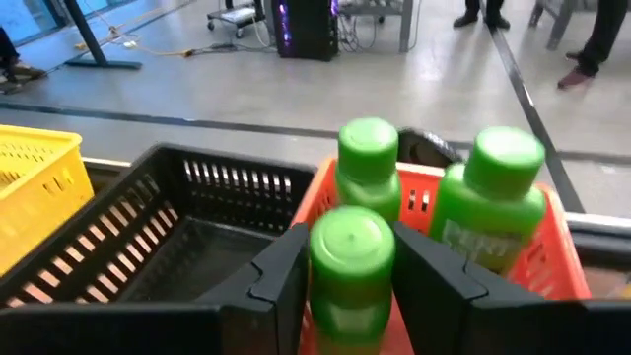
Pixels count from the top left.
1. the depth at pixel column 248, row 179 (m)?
0.192
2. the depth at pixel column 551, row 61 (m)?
2.352
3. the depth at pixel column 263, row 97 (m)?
2.107
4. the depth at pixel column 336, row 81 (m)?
2.232
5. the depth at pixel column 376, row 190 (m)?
0.112
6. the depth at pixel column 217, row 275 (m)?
0.188
